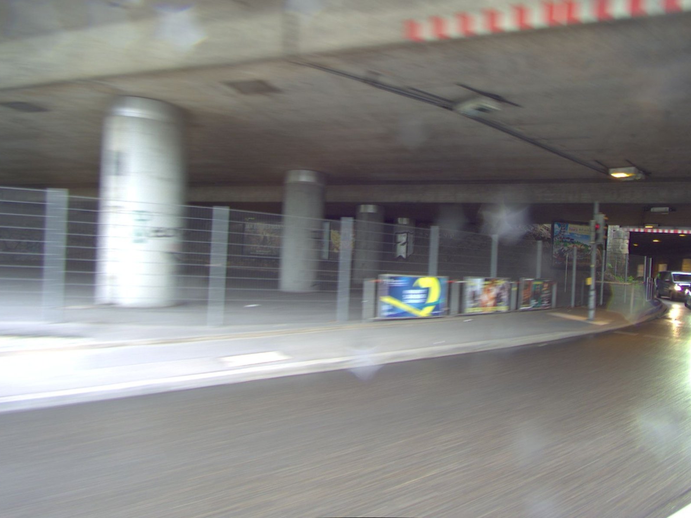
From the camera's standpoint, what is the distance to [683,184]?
660 inches

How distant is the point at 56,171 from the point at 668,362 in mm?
25239

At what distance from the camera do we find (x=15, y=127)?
13.2 m

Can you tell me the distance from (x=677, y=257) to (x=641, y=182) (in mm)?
33351

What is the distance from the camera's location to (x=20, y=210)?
34.4 metres

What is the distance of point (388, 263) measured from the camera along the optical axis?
95.9ft

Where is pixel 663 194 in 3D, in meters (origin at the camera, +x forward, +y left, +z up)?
(17.28, -13.49, 2.61)

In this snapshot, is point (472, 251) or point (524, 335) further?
point (472, 251)

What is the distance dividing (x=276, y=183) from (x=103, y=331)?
18180 mm

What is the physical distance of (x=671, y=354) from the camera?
722 centimetres

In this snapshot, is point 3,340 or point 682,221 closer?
point 3,340

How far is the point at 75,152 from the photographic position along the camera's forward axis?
16369mm

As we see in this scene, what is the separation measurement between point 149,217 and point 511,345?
25.9 feet

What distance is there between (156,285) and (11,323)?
115 inches

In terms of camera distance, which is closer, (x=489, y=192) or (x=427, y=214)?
(x=489, y=192)

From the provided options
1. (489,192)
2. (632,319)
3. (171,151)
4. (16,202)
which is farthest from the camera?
(16,202)

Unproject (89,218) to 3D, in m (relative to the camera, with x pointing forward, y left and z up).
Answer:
(37.89, 21.90, 3.33)

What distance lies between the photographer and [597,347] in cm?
759

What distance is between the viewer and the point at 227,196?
2575 centimetres

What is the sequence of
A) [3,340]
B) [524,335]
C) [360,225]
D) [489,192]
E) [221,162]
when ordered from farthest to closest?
1. [360,225]
2. [489,192]
3. [221,162]
4. [524,335]
5. [3,340]

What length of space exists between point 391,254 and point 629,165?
19.2 metres

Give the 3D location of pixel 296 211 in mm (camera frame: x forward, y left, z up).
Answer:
(16139, 1821, 1728)

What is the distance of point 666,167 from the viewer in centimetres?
1260
